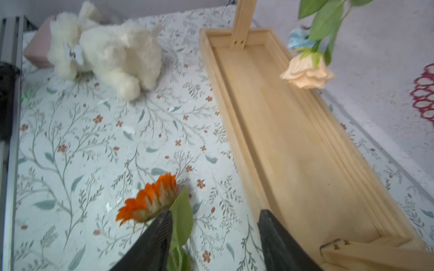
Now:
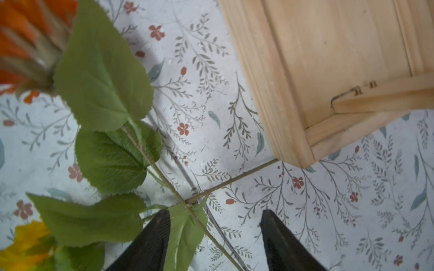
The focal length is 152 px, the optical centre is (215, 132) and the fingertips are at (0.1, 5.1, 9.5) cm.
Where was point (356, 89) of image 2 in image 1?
[335, 244]
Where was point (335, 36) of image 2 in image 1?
[313, 199]
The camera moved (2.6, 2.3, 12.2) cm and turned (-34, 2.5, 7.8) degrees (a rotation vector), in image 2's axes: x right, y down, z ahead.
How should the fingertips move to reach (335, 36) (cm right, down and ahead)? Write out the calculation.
In image 1: (313, 199)
Lens distortion: small, but non-square pixels can throw off triangulation
Depth ≈ 20.2 cm
Right of the camera ≈ 16.1 cm
Down from the camera ≈ -12.0 cm
Offset = (right, down, depth) − fingertips = (16.1, -12.0, 20.2) − (0.1, 5.1, 9.5) = (16.0, -17.1, 10.7) cm
Between the fingers? no
